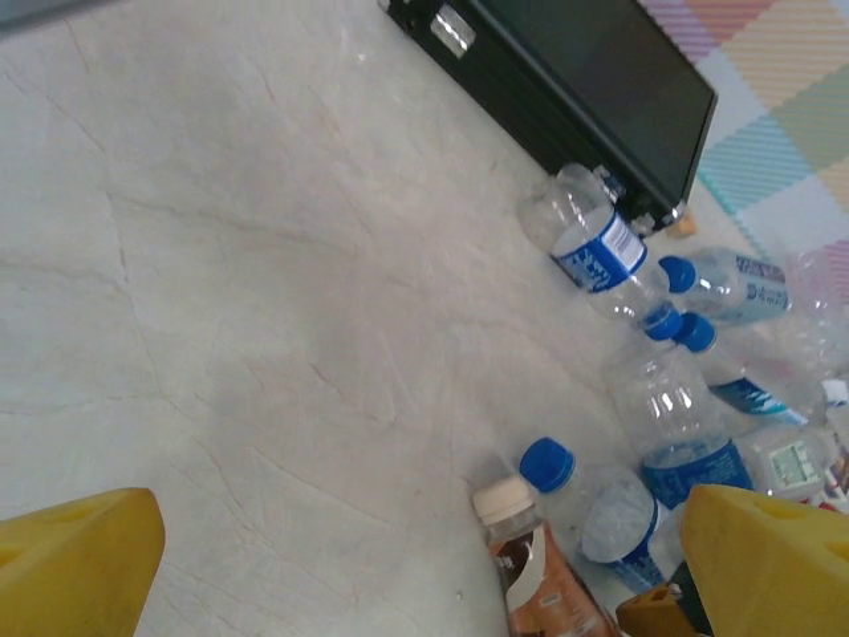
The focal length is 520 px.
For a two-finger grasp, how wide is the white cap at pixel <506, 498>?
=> Approximately 1.9 cm
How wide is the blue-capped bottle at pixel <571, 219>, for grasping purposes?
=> Approximately 5.6 cm
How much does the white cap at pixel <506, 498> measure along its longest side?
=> Approximately 3.5 cm
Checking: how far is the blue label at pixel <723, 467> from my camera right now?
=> Approximately 34.6 cm
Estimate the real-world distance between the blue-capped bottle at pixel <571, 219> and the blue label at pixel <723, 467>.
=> Approximately 19.7 cm
